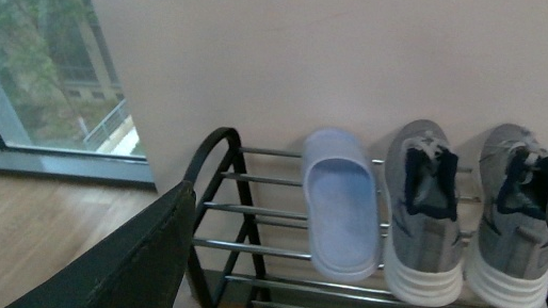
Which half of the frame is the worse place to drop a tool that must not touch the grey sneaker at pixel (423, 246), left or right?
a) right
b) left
a
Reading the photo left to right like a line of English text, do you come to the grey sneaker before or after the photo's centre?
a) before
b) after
b
